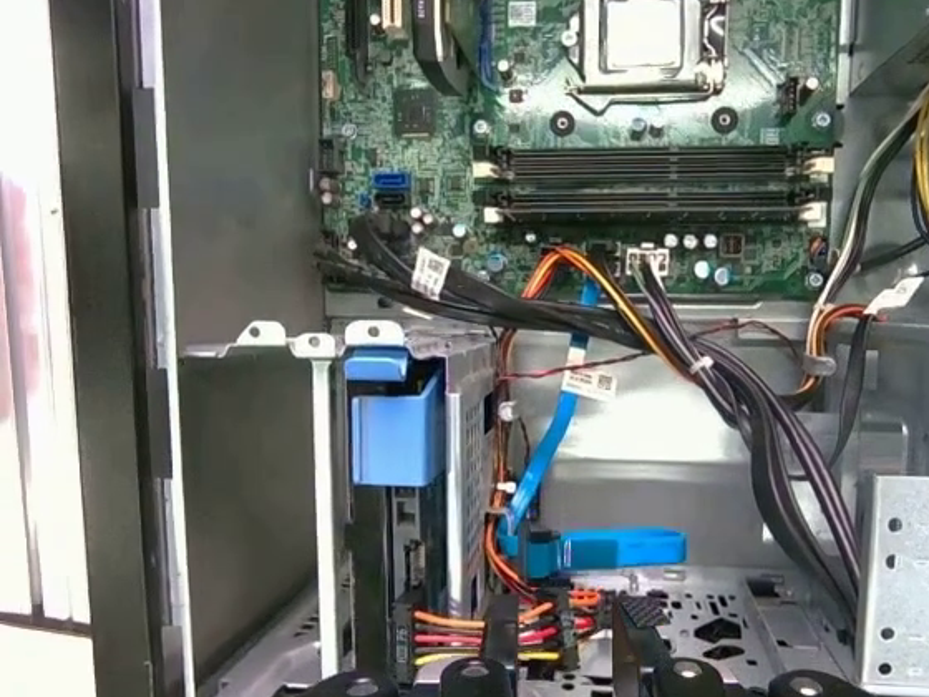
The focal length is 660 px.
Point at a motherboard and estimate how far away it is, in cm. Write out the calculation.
Location: (624, 113)
Edge pixels: (322, 131), (835, 131)
Apparent size = 835 − 322 = 513 px
Actual size ≈ 24.5 cm
Depth = focal length × actual size / apparent size = 660 × 24.5 / 513 = 31.5 cm
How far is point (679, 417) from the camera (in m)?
0.337
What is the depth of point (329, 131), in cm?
32.6
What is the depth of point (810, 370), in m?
0.285
